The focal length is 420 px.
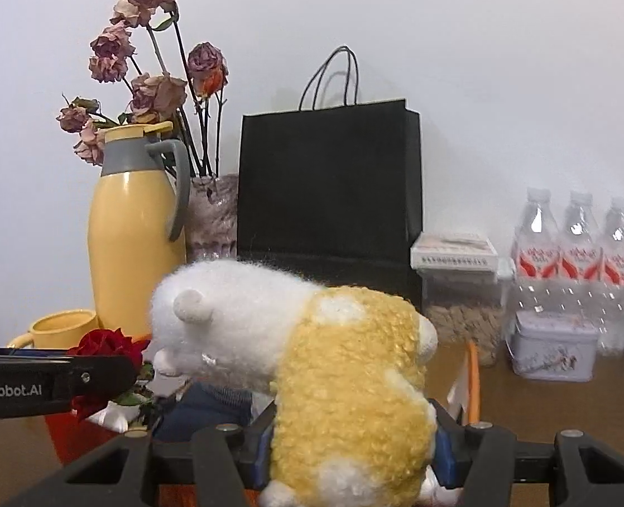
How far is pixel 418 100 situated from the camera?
1.890ft

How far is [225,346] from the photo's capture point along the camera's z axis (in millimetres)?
142

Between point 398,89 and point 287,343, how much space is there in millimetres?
545

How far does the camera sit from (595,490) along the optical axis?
0.05 metres

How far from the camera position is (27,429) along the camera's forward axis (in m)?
0.34

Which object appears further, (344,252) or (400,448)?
(344,252)

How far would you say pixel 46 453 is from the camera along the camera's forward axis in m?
0.30

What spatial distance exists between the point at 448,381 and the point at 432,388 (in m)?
0.02

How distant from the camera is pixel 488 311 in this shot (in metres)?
0.46

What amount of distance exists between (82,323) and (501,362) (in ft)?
1.73

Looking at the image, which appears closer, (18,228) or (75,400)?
(75,400)

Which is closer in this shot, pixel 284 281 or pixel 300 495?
pixel 300 495

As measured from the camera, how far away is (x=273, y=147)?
1.864 feet

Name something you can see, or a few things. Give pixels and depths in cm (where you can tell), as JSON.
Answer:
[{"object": "rose", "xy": [106, 349]}, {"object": "plush toy", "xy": [346, 380], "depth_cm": 10.9}]

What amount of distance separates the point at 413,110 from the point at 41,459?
0.63 meters

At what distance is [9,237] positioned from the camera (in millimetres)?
1126

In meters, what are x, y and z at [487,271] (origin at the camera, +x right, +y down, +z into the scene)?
(0.194, 0.016, 0.434)

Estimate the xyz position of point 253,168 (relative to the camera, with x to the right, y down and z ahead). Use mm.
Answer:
(-85, -121, 584)
